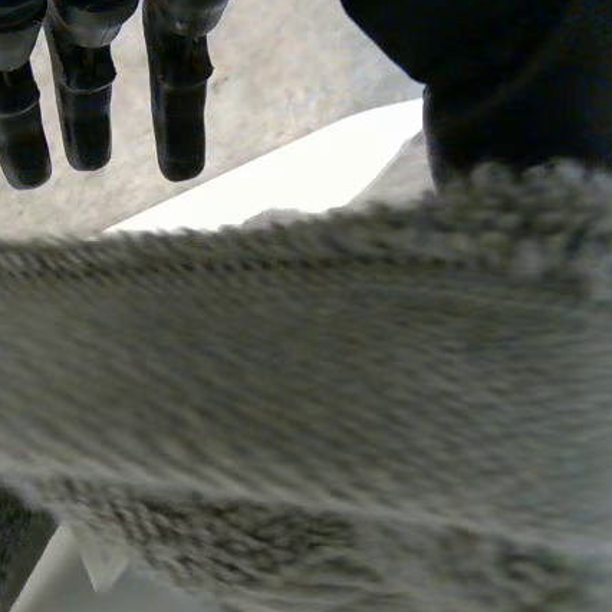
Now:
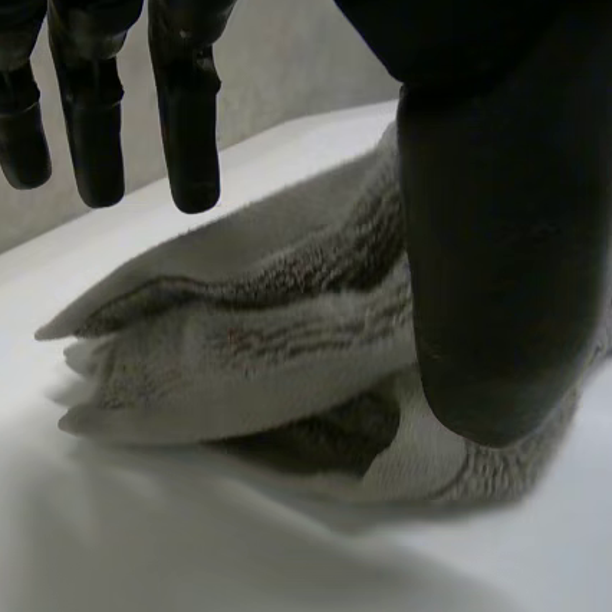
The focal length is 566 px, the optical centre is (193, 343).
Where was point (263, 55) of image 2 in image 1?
[332, 42]
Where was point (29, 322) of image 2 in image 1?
hidden
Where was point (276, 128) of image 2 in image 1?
[344, 122]
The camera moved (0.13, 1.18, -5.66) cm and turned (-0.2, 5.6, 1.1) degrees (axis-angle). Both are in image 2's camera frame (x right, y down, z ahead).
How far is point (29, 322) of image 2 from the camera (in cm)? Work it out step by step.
Match in image 1: hidden, so can't triangulate
Depth ≈ 41.7 cm
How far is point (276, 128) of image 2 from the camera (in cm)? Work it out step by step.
Match in image 1: (344, 122)
Lens distortion: small
With the camera's turn undone = (344, 122) rotated by (0.2, -5.6, -1.1) degrees = (282, 122)
Disparity in x = 282 - 276 = 6 px, too small to triangulate
Depth ≈ 90.0 cm
